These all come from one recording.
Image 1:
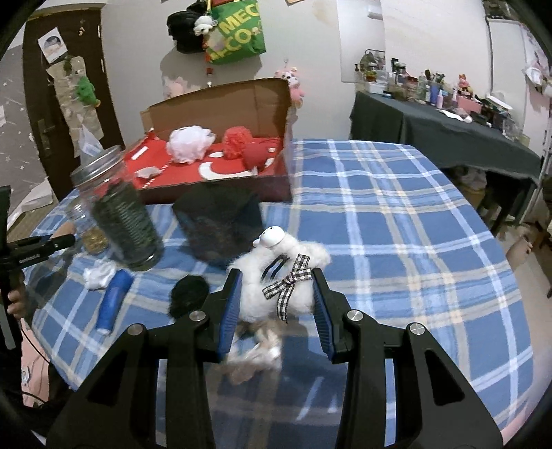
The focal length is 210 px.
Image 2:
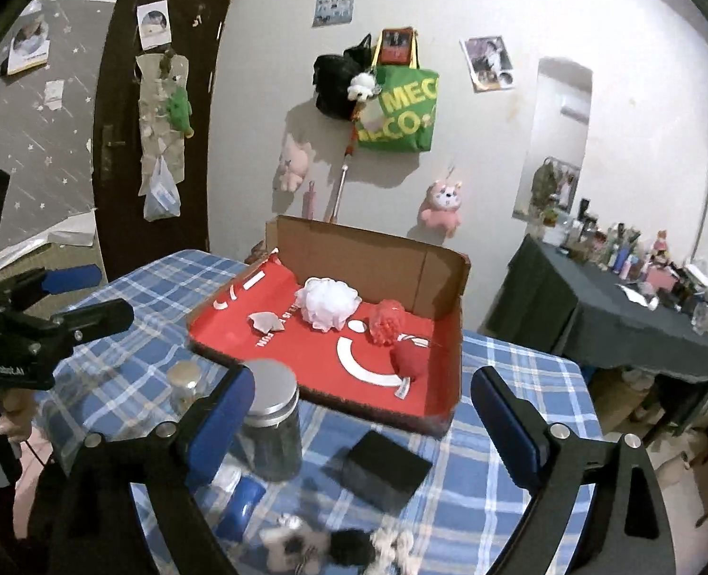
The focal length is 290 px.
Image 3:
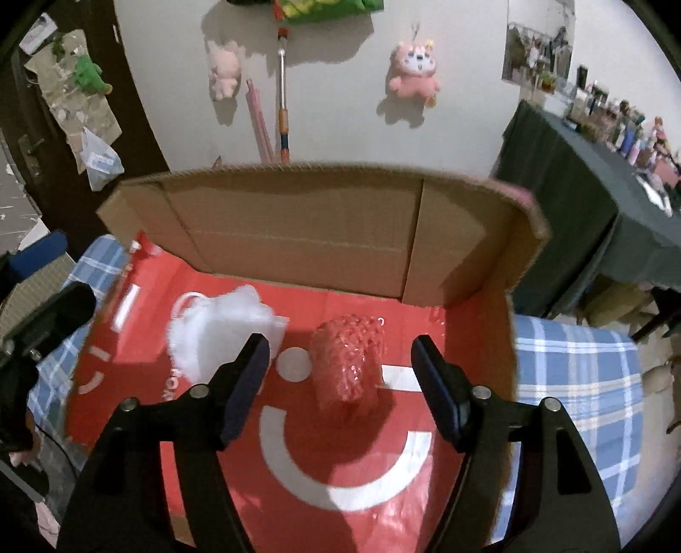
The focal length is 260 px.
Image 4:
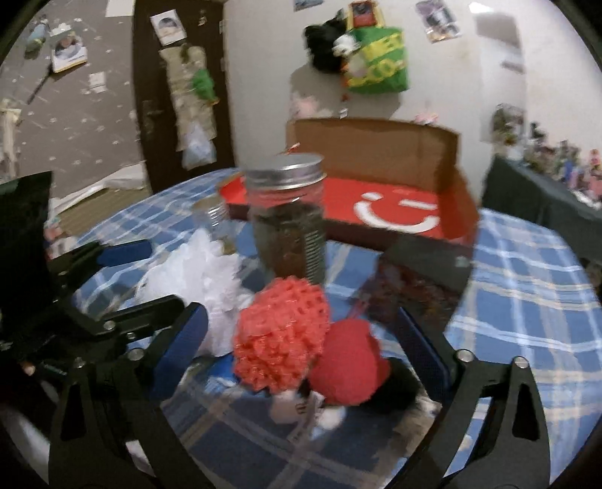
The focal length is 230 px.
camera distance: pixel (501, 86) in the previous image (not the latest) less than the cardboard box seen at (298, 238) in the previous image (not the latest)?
no
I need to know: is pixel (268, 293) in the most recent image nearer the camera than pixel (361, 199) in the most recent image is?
yes
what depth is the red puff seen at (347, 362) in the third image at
16.5 centimetres
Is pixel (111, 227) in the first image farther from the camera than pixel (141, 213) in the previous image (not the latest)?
no
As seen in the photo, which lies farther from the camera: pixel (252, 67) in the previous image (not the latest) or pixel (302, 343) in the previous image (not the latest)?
pixel (252, 67) in the previous image (not the latest)
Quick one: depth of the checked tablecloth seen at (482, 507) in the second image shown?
21.8 centimetres
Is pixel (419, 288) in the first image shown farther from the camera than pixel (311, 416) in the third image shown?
no
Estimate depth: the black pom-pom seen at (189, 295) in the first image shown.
13.9 centimetres
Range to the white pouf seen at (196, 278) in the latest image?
13.3 centimetres
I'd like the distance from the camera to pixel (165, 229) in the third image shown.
22.8 centimetres
